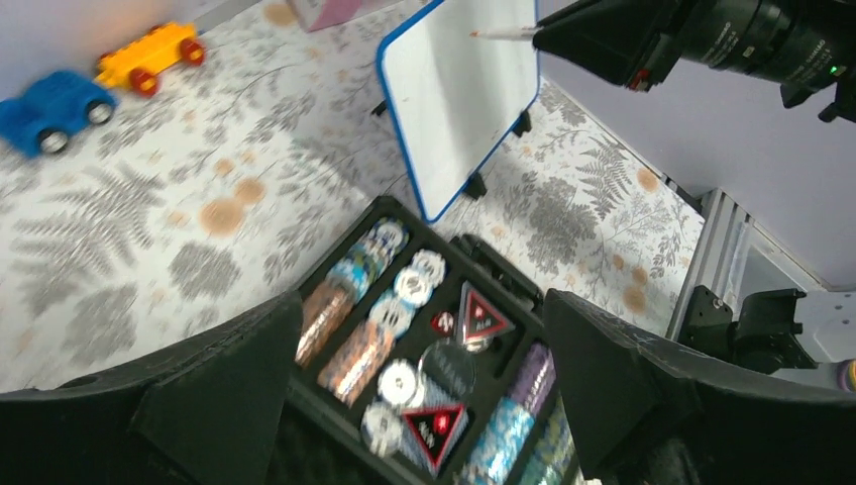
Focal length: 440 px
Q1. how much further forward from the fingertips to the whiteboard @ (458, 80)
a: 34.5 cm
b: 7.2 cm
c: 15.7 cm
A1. a

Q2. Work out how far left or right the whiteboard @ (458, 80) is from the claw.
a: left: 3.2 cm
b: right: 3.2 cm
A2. b

